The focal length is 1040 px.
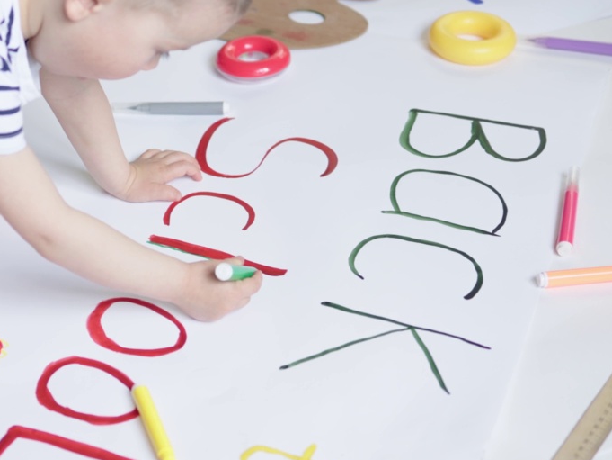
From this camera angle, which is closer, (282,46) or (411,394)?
(411,394)

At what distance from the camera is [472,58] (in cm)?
132

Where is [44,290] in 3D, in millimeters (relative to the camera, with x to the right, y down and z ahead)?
(-248, 57, 974)

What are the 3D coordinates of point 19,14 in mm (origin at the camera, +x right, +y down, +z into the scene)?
(-235, -177, 839)

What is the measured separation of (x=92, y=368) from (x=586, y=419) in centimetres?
41

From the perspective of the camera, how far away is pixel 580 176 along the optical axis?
1143mm

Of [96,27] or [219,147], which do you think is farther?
[219,147]

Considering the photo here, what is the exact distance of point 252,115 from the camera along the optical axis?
1.23 meters

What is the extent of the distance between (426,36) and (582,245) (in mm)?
439

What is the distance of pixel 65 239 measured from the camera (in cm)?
86

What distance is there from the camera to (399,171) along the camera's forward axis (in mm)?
1140

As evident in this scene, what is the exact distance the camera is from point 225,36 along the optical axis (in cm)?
137

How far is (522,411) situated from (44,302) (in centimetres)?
44

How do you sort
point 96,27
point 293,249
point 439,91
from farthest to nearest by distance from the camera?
point 439,91, point 293,249, point 96,27

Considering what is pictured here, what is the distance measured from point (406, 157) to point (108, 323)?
40cm

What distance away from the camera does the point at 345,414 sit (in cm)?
85

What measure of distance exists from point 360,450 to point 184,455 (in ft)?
0.45

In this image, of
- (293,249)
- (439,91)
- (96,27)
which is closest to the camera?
(96,27)

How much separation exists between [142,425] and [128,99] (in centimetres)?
53

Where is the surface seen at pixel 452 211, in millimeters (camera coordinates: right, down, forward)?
(150, -19, 1090)

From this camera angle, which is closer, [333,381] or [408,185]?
[333,381]

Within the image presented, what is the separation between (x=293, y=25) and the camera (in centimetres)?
139

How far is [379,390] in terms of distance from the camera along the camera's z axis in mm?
879
